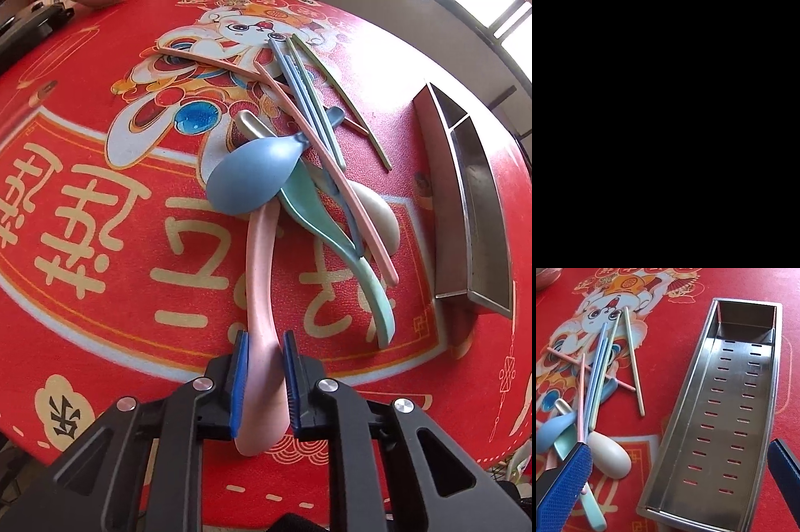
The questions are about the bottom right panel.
Q: Check whether the width of the steel tray at (775, 366) is under 200 mm. Write 1 for yes and 0 for no.
A: 1
